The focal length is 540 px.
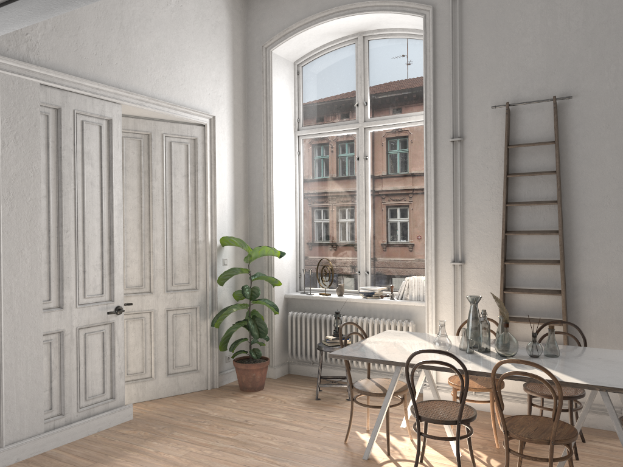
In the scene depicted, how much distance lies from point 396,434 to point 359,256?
225 cm

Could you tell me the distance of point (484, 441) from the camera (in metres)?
4.24

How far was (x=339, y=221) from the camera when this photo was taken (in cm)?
630

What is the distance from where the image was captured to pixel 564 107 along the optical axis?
15.1 feet

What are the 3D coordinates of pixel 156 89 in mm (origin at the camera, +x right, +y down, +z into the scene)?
(-1478, -1418, 5129)

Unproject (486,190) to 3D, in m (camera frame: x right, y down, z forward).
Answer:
(1.60, -0.44, 4.94)

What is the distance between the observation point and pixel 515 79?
15.8 ft

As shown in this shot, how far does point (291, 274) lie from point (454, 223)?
85.8 inches

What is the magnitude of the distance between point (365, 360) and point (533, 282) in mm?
1931

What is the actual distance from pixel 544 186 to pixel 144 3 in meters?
3.99

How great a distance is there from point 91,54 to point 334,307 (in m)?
3.50

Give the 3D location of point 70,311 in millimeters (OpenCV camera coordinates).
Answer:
(-1945, 589, 4362)

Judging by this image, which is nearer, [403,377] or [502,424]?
[502,424]

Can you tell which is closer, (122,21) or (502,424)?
(502,424)

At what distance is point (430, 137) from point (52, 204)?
3.40 meters

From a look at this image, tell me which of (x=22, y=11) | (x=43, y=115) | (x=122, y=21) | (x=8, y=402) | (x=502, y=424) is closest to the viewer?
(x=22, y=11)

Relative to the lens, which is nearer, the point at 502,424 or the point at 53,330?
the point at 502,424

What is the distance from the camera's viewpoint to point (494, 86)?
4.90 meters

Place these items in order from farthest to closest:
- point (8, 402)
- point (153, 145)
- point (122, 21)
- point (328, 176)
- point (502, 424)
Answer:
point (328, 176) → point (153, 145) → point (122, 21) → point (8, 402) → point (502, 424)

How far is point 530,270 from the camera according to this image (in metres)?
4.76

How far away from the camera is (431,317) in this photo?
522 cm

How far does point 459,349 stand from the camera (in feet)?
13.0

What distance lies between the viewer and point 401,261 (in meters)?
5.91
